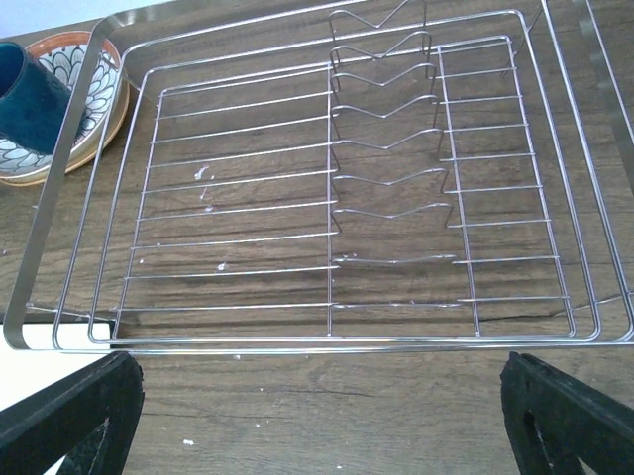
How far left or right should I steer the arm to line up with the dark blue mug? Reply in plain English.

0.289 meters left to line up with the dark blue mug.

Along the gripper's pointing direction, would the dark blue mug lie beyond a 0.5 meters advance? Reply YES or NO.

NO

